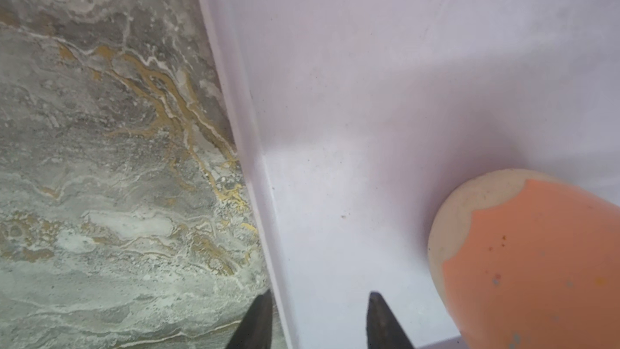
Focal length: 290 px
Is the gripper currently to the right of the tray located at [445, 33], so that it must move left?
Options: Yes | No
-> No
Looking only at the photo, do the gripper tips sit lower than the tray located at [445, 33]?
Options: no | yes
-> yes
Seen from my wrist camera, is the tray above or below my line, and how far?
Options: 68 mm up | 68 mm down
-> 68 mm up
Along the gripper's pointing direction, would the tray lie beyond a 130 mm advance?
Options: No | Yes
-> No
